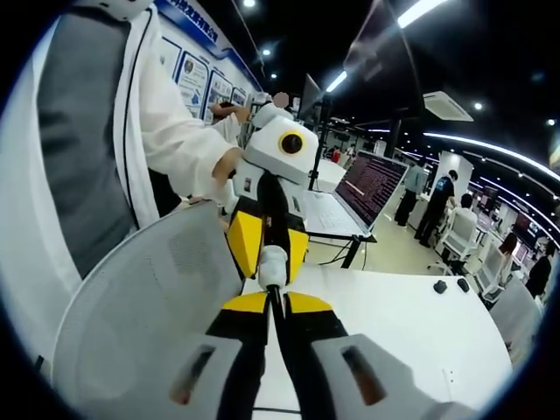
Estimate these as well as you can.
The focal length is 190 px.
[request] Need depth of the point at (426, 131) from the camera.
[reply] About 370.6 cm
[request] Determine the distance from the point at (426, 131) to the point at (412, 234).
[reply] About 319.4 cm
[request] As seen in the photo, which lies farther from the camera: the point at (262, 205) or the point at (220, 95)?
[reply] The point at (220, 95)
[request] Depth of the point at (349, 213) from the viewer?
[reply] About 63.2 cm
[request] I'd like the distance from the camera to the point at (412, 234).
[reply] About 311.0 cm
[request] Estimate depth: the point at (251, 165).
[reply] About 20.0 cm
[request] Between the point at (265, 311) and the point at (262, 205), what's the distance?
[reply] About 9.4 cm
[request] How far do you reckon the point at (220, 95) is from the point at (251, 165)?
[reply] About 269.6 cm
